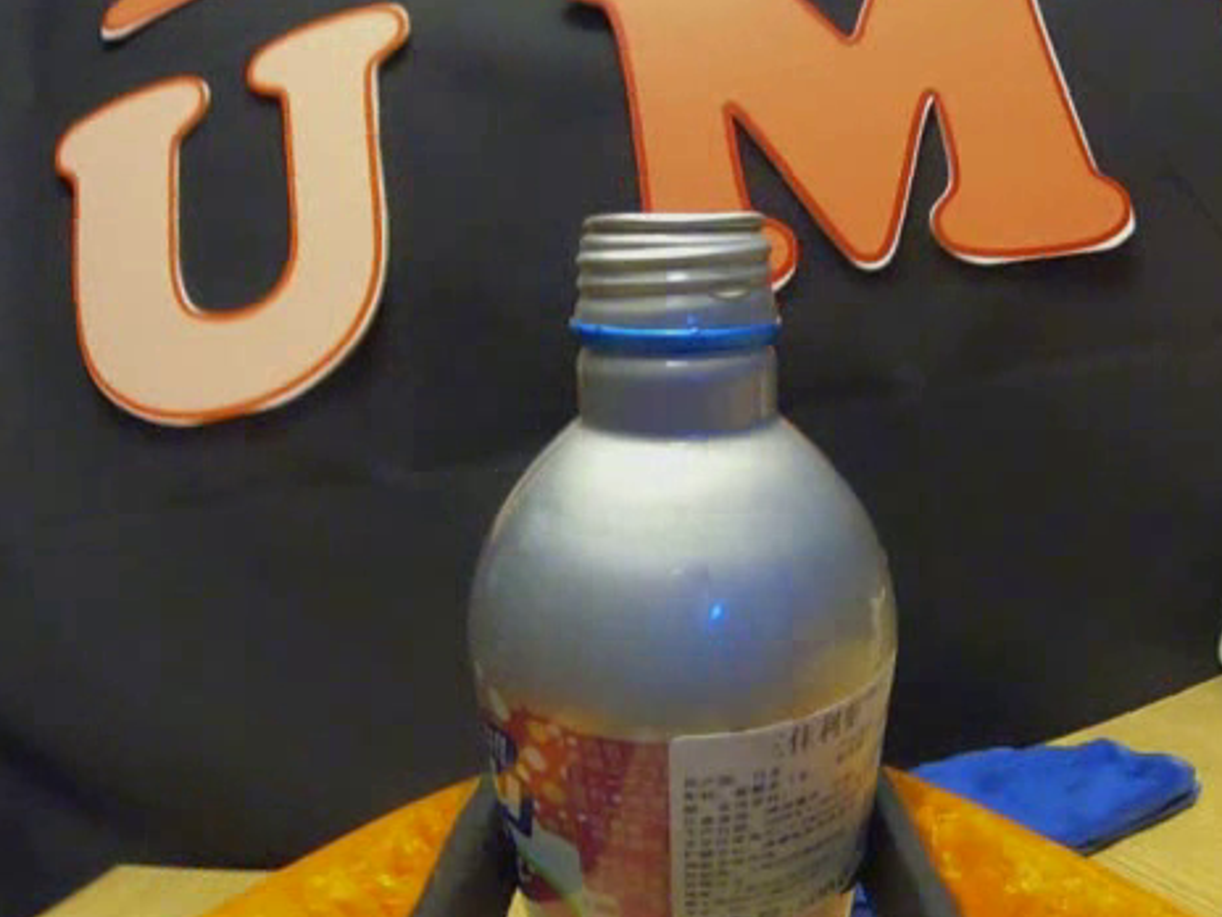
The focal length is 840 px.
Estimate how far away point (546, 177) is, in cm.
51.9
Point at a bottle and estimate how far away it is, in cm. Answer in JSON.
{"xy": [683, 615], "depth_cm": 9.5}
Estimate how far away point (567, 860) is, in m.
0.108
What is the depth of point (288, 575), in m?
0.492
